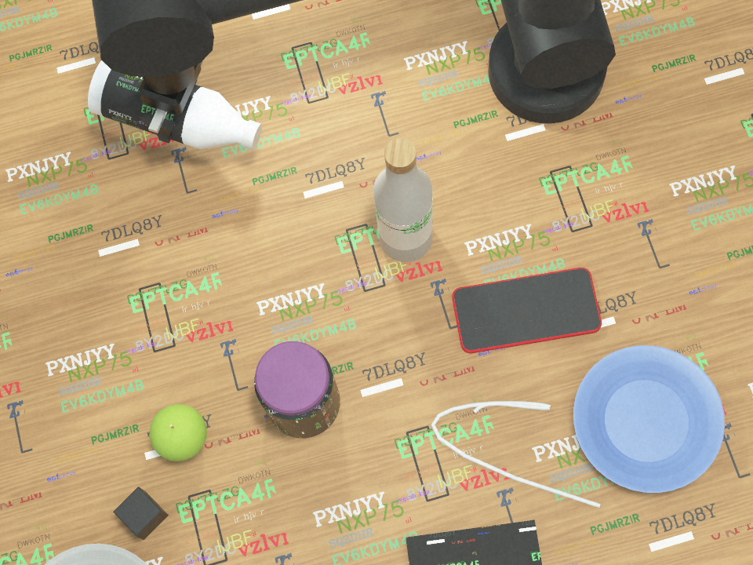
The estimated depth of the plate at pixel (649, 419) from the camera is 1.32 m.
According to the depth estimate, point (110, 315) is 1.39 m from the camera.
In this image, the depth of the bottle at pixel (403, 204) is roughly 1.24 m.
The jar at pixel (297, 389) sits 1.23 m from the camera.
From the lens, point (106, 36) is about 1.09 m away.
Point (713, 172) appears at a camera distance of 1.41 m.
